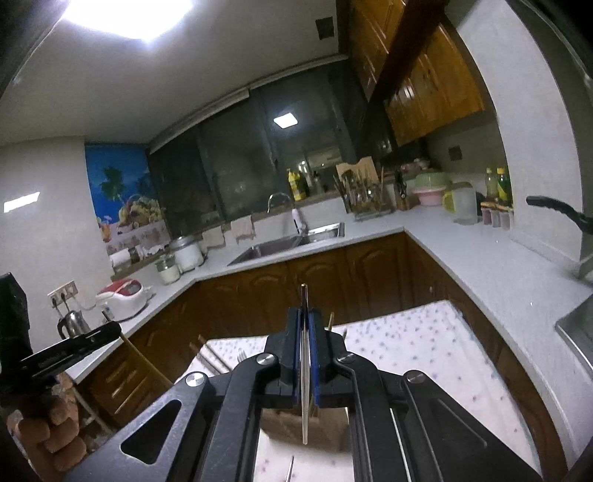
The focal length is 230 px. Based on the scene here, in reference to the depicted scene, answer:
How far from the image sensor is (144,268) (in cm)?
160.5

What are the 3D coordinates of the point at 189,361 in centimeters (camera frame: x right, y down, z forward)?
(-71.8, 68.6, 122.8)

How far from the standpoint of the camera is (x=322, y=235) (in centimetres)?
151.0

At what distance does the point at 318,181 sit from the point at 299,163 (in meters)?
0.26

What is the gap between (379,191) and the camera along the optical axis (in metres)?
1.43

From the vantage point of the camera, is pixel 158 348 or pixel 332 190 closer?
pixel 158 348

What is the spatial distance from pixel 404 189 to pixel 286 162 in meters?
1.01

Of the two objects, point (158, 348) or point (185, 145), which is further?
point (185, 145)

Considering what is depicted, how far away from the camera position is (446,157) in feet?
4.22

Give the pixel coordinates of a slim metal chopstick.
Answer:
(305, 390)

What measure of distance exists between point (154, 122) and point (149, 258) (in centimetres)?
131.9

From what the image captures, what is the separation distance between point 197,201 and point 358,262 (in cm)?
172.5

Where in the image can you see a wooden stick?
(148, 364)

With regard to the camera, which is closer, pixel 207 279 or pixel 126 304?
pixel 126 304

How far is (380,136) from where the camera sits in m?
1.63

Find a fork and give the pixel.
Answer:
(241, 357)

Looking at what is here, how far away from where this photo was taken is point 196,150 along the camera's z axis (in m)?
1.96

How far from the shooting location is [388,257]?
122.6cm

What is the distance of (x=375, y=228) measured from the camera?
1.26 metres

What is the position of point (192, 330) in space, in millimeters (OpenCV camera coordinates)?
(-729, 508, 1346)
